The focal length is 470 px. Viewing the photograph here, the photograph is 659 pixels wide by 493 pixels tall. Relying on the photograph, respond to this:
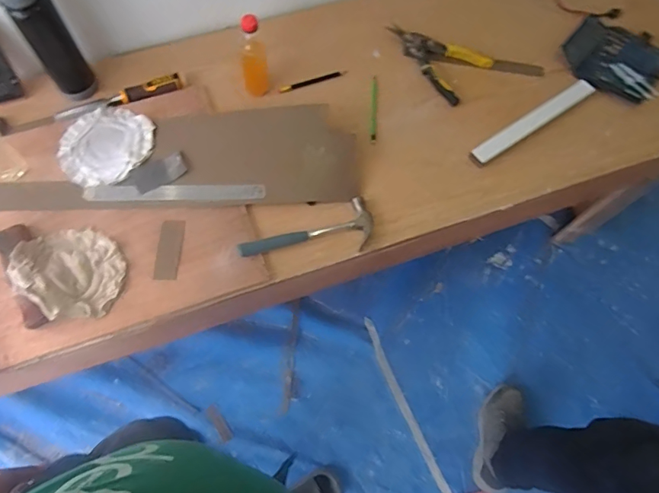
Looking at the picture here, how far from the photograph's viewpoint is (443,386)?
1.355 m

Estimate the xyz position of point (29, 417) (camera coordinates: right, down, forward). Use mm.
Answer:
(-862, 491, 1300)

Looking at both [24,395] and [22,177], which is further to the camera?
[24,395]

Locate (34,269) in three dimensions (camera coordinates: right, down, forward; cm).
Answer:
(-49.0, 3.9, 75.5)

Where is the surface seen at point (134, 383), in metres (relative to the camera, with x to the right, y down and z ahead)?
(-0.545, 0.382, 1.280)

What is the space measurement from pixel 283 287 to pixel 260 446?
654 mm

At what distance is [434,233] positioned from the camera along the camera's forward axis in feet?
2.982

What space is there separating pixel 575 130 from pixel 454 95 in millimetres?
248

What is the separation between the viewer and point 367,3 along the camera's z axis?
108.5 cm

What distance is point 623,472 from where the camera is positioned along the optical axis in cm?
74.4

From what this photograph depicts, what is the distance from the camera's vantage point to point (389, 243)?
877 mm

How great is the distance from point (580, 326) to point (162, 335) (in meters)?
1.219

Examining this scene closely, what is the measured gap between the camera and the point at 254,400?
1333 mm

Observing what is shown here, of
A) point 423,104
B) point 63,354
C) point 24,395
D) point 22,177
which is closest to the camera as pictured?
point 63,354

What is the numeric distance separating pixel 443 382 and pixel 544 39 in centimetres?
91.0

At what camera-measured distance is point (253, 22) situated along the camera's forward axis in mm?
821

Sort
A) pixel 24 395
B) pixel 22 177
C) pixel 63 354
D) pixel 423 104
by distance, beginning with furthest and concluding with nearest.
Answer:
1. pixel 24 395
2. pixel 423 104
3. pixel 22 177
4. pixel 63 354

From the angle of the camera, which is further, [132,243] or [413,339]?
[413,339]

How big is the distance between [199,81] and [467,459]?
1.160 meters

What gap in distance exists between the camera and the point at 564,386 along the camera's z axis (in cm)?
140.3

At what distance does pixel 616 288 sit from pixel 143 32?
150.7 cm

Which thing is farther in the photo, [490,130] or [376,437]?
[376,437]

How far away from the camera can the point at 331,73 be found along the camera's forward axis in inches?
39.27
